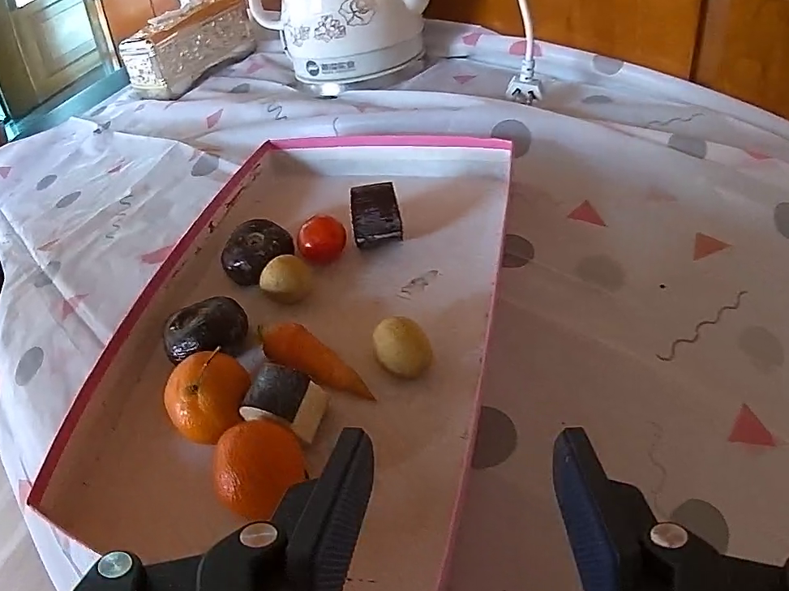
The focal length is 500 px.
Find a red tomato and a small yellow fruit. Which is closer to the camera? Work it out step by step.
Red tomato: at (321, 240), depth ~ 27.0 cm
Small yellow fruit: at (402, 349), depth ~ 21.6 cm
Compare the depths: 21.6 < 27.0
Closer: small yellow fruit
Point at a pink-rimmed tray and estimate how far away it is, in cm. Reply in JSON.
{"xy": [118, 481], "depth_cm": 18.8}
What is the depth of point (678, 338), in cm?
24.8
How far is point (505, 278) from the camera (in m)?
0.275
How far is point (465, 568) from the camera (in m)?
0.171
